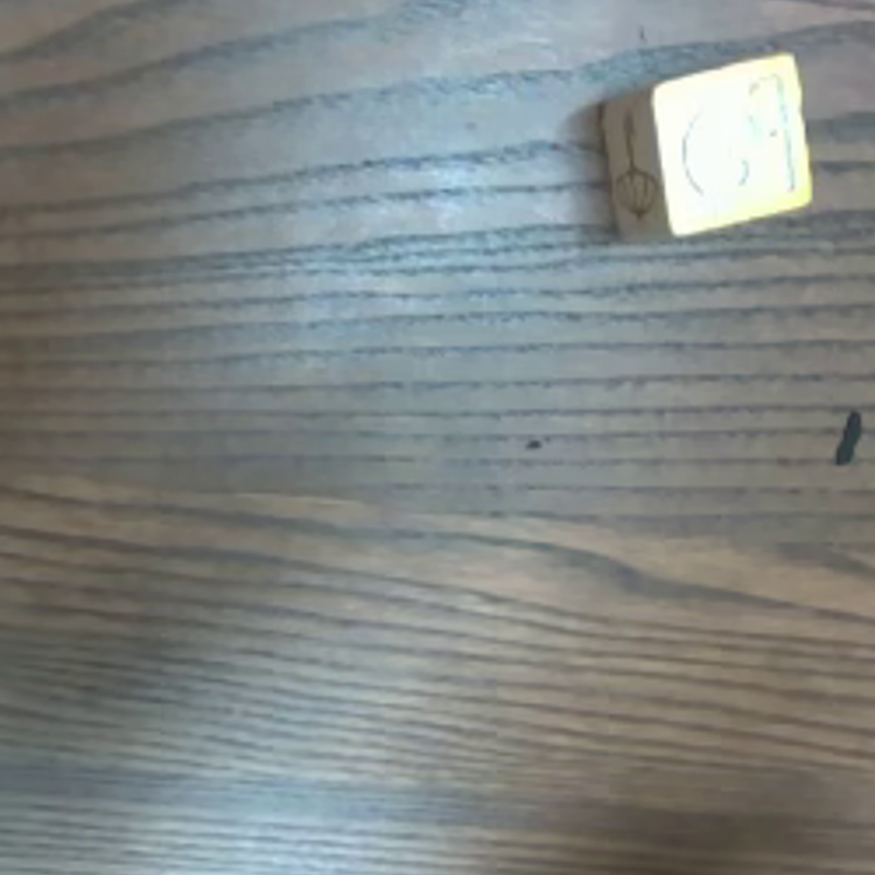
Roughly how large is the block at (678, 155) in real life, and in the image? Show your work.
Physical size ~ 3.8 cm
Endpoints: (609, 170), (801, 131)
Apparent size = sqrt((801 - 609)**2 + (170 - 131)**2) = 196 px
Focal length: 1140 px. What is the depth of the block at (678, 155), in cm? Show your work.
Distance = focal length * physical size / apparent size = 1140 * 3.8 / 196 = 22.1 cm
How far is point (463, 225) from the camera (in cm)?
25.6
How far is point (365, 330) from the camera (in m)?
0.261
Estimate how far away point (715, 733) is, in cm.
29.4
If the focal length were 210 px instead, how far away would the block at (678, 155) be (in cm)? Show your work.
Distance = focal length * physical size / apparent size = 210 * 3.8 / 196 = 4.1 cm
